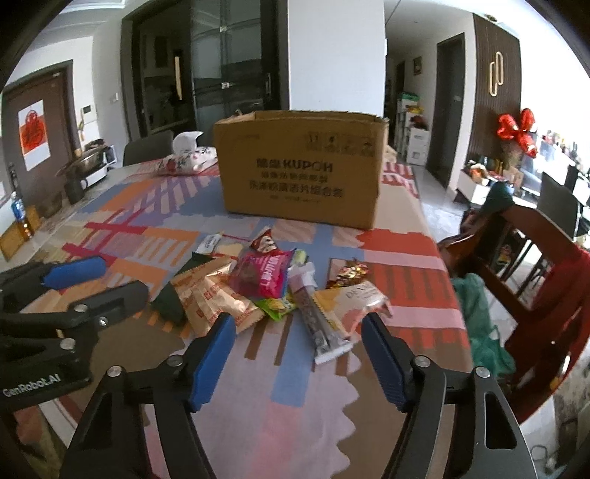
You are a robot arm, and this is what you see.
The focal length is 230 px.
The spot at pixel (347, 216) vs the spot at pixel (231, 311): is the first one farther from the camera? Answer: Yes.
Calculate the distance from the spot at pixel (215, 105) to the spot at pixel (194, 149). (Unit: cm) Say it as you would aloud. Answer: One hundred twenty-three centimetres.
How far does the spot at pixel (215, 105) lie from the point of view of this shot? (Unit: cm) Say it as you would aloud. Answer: One hundred thirty-eight centimetres.
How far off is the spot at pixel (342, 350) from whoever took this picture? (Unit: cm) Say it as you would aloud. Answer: Seventeen centimetres.
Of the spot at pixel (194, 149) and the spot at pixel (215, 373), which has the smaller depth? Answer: The spot at pixel (215, 373).
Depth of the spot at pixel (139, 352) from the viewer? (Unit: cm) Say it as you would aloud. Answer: Seventeen centimetres.
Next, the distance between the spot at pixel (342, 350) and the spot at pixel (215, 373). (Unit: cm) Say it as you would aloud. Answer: Twelve centimetres.
